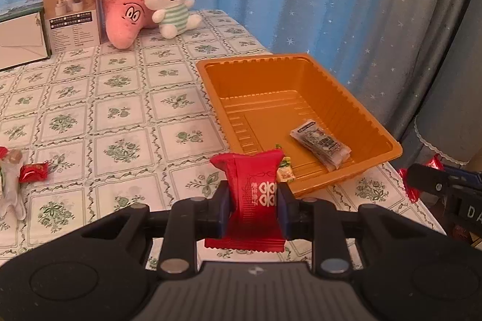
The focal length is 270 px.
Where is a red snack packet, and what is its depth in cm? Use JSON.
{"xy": [253, 201], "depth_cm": 13.6}
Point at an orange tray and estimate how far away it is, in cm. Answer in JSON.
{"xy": [299, 113], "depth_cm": 46.2}
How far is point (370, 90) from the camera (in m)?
1.180
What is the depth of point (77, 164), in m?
0.313
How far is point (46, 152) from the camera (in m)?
0.314
